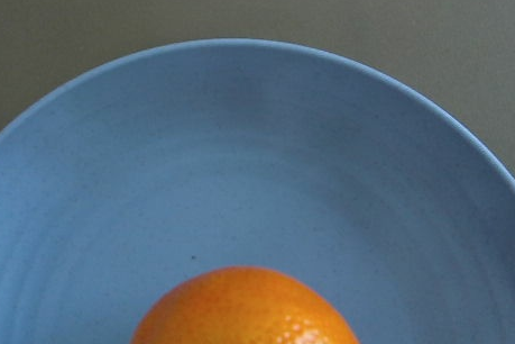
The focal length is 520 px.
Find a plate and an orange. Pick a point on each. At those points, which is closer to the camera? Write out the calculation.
Plate: pixel (186, 159), depth ≈ 19.9 cm
Orange: pixel (239, 331), depth ≈ 11.7 cm
Depths: 11.7 < 19.9
Answer: orange
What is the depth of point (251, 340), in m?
0.116
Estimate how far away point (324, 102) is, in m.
0.186
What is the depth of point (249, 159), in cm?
19.8
